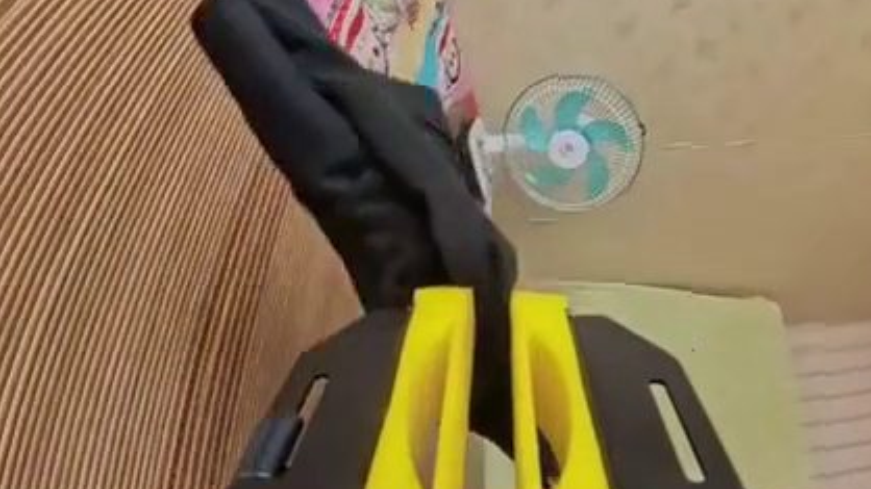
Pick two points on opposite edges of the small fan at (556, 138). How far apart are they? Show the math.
True size: about 35.2 cm
Endpoints: (556, 78), (556, 209)
Size in the image = 209 - 78 = 131 px
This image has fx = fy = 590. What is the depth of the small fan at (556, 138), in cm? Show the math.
Depth = focal length * true size / size in the image = 590 * 35.2 / 131 = 158.5 cm
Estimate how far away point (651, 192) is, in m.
2.080
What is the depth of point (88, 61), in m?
0.373
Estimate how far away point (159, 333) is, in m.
0.453
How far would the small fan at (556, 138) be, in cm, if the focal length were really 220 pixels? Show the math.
Depth = focal length * true size / size in the image = 220 * 35.2 / 131 = 59.1 cm
